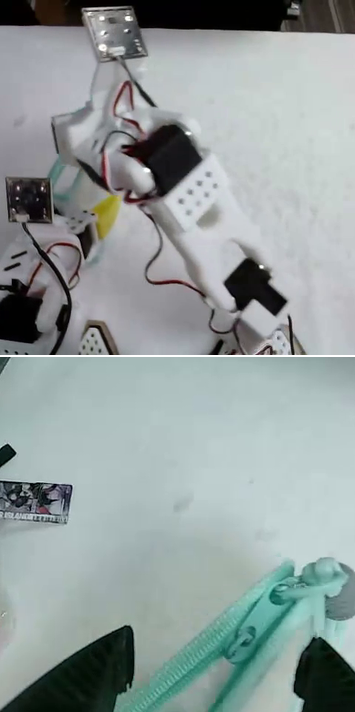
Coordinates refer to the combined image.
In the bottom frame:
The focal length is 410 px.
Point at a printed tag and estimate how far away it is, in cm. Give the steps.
Pixel: (27, 500)
Endpoints: (22, 520), (25, 482)
Size in the image = √((25 - 22)² + (520 - 482)²) = 38 px
True size ≈ 4.8 cm
Distance = focal length × true size / size in the image = 410 × 4.8 / 38 = 51.8 cm
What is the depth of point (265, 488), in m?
0.406
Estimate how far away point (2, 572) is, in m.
0.482
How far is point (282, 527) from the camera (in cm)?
38.5
